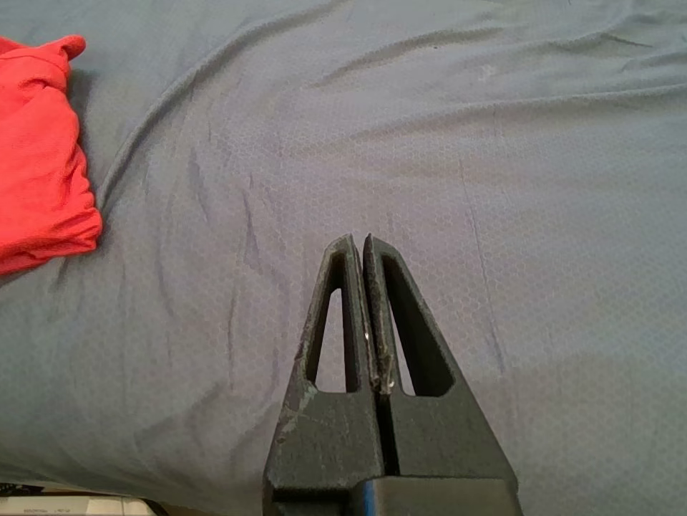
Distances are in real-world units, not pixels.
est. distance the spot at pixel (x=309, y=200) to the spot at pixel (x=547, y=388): 229 mm
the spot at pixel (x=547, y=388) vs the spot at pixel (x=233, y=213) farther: the spot at pixel (x=233, y=213)
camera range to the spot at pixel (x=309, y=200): 394 mm
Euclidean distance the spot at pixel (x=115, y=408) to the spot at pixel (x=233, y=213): 175 mm
